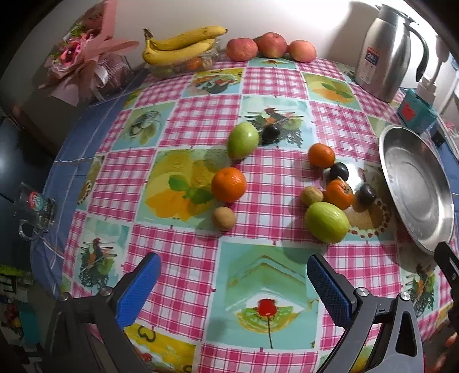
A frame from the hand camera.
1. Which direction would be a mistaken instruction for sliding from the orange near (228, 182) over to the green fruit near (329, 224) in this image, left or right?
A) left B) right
A
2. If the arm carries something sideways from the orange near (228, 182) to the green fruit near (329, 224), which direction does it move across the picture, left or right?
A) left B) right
B
